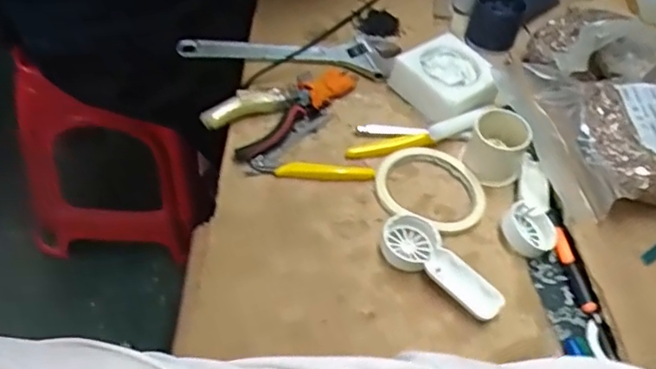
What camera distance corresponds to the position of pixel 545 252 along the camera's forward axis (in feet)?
1.720

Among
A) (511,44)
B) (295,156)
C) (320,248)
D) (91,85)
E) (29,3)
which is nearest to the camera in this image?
(320,248)

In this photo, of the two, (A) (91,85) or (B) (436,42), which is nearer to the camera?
(B) (436,42)

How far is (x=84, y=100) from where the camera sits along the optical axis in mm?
869

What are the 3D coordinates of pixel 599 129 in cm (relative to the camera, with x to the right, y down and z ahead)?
(25.1, -5.1, 55.9)

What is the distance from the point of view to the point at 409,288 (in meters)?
0.501

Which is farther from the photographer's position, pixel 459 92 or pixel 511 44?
pixel 511 44

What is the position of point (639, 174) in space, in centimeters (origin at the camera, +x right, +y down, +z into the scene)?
(26.7, -0.9, 51.8)

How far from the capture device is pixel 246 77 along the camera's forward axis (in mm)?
639

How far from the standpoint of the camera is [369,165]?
566 millimetres

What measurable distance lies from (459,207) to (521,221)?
55mm

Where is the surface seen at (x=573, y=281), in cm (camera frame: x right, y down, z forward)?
(21.0, 8.3, 51.8)

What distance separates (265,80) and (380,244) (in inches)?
8.42

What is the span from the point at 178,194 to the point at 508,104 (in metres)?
0.675

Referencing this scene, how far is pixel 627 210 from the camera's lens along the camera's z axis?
0.548 metres

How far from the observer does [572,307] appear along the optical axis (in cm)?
50.1

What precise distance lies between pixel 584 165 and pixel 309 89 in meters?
0.264

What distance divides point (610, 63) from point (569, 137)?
0.102 m

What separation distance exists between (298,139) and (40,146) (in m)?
0.610

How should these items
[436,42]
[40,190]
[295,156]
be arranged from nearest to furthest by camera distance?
[295,156]
[436,42]
[40,190]

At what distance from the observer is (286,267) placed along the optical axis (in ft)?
1.623

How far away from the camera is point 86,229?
112.3 centimetres

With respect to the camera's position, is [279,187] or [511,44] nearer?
[279,187]
